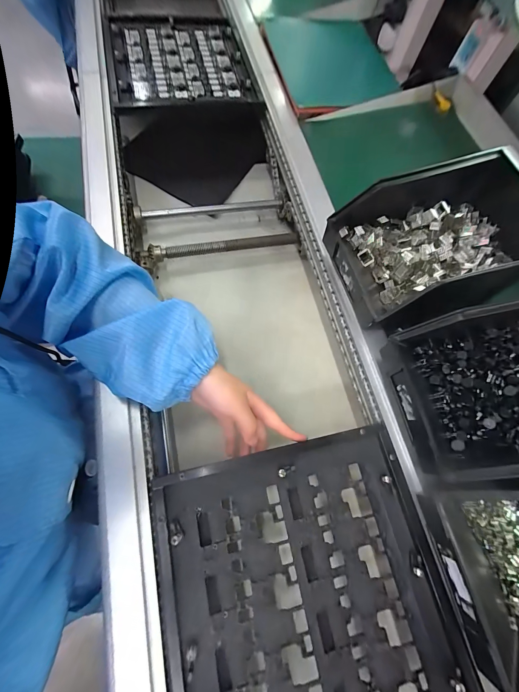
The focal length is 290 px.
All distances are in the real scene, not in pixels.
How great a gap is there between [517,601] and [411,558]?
10.4cm

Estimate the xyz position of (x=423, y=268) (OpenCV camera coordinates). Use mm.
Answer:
(211, -101, 372)

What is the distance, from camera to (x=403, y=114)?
0.573 m

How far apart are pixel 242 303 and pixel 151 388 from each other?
11.36 inches

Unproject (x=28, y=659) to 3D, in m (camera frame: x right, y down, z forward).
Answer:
(-0.187, 0.254, 0.233)

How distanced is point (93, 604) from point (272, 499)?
27.4 cm

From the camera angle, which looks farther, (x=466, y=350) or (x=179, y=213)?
(x=179, y=213)

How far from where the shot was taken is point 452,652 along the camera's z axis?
0.273 m

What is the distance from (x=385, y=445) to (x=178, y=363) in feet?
0.837

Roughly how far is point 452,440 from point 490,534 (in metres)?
0.105

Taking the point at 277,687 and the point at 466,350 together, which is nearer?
the point at 277,687

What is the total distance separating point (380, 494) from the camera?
328 millimetres

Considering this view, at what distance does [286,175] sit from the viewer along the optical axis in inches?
20.41

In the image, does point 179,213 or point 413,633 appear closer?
point 413,633

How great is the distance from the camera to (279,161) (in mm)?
556

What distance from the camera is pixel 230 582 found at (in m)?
0.285

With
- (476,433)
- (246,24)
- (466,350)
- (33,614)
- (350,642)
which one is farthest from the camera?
(246,24)

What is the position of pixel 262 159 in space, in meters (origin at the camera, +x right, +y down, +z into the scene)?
(0.007, -0.421, 0.651)

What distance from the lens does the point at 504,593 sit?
290 millimetres

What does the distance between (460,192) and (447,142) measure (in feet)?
1.141

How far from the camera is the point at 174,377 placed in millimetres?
283

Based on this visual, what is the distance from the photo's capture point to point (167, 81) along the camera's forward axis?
55.4 cm

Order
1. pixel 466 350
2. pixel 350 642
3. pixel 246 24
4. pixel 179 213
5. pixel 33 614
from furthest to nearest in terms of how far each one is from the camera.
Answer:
pixel 246 24 > pixel 179 213 > pixel 466 350 > pixel 350 642 > pixel 33 614
